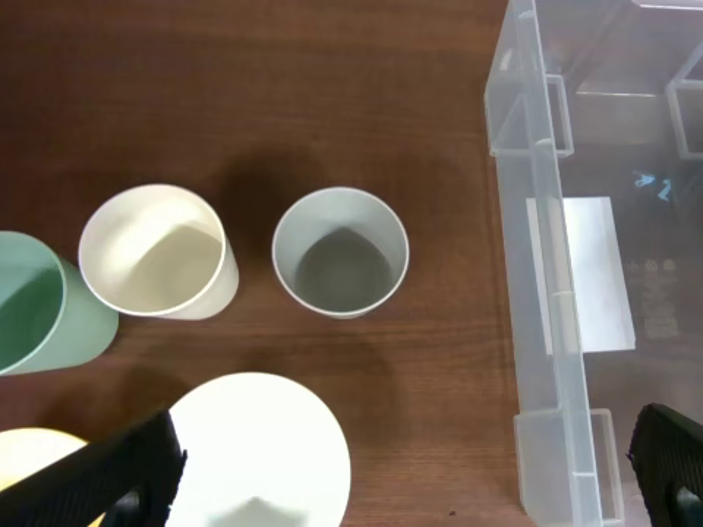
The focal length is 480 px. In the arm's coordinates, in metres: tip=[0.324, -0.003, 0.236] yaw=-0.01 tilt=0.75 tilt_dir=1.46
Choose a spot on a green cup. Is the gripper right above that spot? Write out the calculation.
Green cup: at (27, 322)
Where the gripper would land: (375, 414)
Error right in the image ≈ -0.231 m
Error up in the image ≈ 0.055 m
Image right, in the arm's axes = (cos(yaw), sin(yaw)) = (cos(-0.01), sin(-0.01)) = (1.000, -0.010)
Image up, in the arm's axes = (-sin(yaw), cos(yaw)) = (0.010, 1.000)
Move = error right · image right + error up · image up = -0.231 · (1.000, -0.010) + 0.055 · (0.010, 1.000) = (-0.230, 0.057) m
New position = tip + move = (0.324, -0.003) + (-0.230, 0.057) = (0.094, 0.054) m
Distance to move = √((-0.230)² + 0.057²) = 0.237 m
Lined up (within 0.02 m)? 0.237 ≥ 0.02, so no
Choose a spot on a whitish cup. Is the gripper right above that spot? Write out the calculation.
Whitish cup: at (340, 236)
Where the gripper would land: (375, 414)
Error right in the image ≈ -0.029 m
Error up in the image ≈ 0.123 m
Image right, in the arm's axes = (cos(yaw), sin(yaw)) = (cos(-0.01), sin(-0.01)) = (1.000, -0.010)
Image up, in the arm's axes = (-sin(yaw), cos(yaw)) = (0.010, 1.000)
Move = error right · image right + error up · image up = -0.029 · (1.000, -0.010) + 0.123 · (0.010, 1.000) = (-0.028, 0.123) m
New position = tip + move = (0.324, -0.003) + (-0.028, 0.123) = (0.296, 0.120) m
Distance to move = √((-0.028)² + 0.123²) = 0.126 m
Lined up (within 0.02 m)? 0.126 ≥ 0.02, so no
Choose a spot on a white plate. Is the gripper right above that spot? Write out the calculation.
White plate: at (258, 431)
Where the gripper would land: (375, 414)
Error right in the image ≈ -0.076 m
Error up in the image ≈ -0.012 m
Image right, in the arm's axes = (cos(yaw), sin(yaw)) = (cos(-0.01), sin(-0.01)) = (1.000, -0.010)
Image up, in the arm's axes = (-sin(yaw), cos(yaw)) = (0.010, 1.000)
Move = error right · image right + error up · image up = -0.076 · (1.000, -0.010) + (-0.012) · (0.010, 1.000) = (-0.076, -0.011) m
New position = tip + move = (0.324, -0.003) + (-0.076, -0.011) = (0.248, -0.014) m
Distance to move = √((-0.076)² + (-0.011)²) = 0.077 m
Lined up (within 0.02 m)? 0.077 ≥ 0.02, so no
